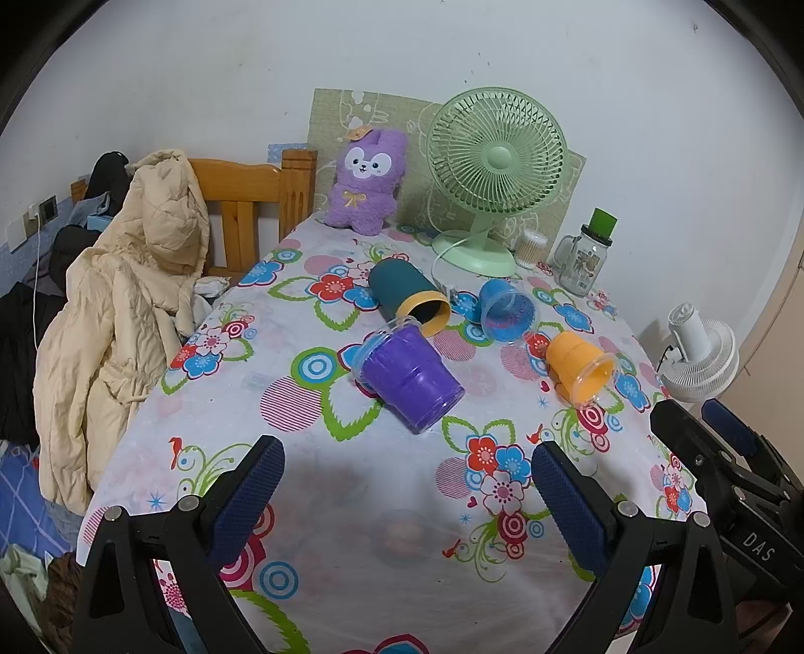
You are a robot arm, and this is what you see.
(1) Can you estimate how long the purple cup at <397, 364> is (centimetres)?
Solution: 9.3 centimeters
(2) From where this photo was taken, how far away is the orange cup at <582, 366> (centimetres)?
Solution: 30.0 centimeters
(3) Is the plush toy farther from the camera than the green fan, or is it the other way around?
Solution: the plush toy
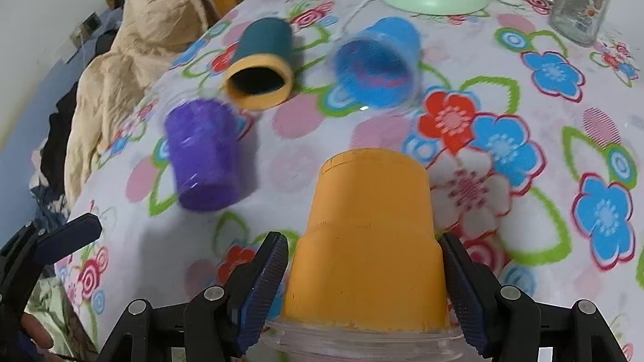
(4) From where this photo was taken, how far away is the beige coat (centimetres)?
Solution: 49.1 centimeters
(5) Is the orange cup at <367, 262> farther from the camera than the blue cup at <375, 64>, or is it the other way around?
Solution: the blue cup
